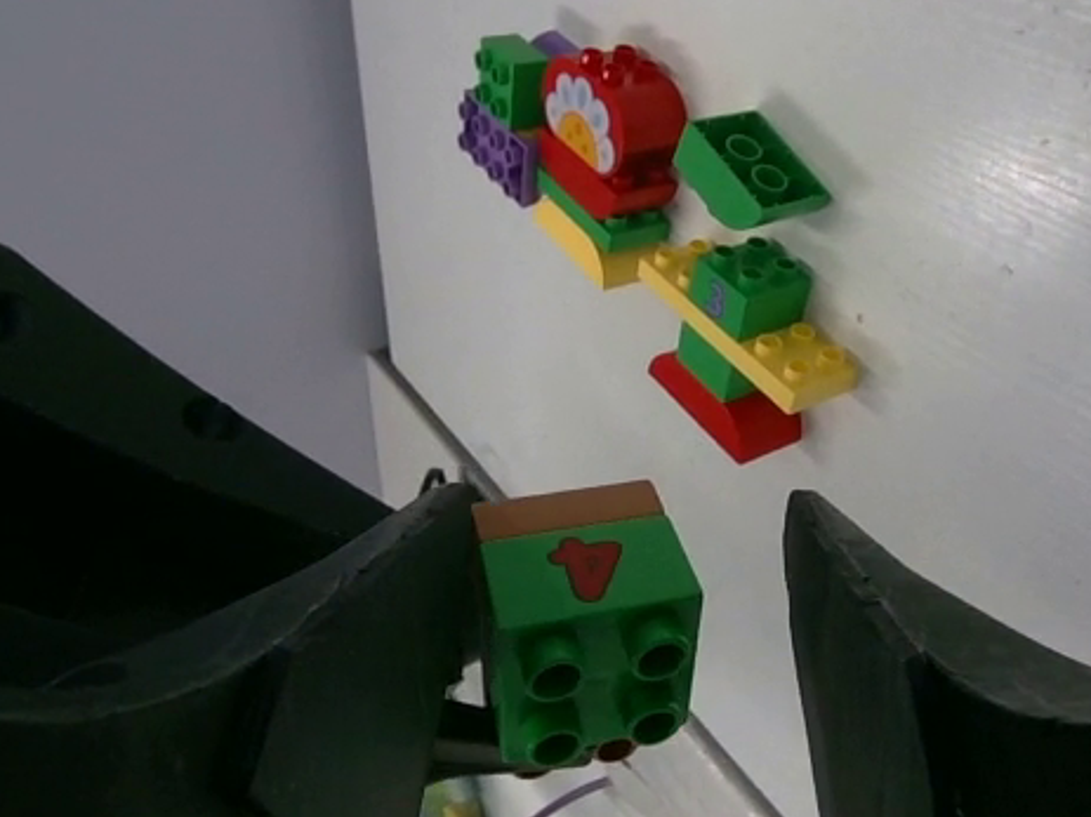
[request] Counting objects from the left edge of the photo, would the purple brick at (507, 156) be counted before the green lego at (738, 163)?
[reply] Yes
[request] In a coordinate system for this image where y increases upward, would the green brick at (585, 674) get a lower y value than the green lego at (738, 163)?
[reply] Yes
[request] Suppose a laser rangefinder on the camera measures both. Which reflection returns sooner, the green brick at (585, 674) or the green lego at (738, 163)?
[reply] The green brick
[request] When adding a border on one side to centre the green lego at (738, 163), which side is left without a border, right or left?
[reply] Left
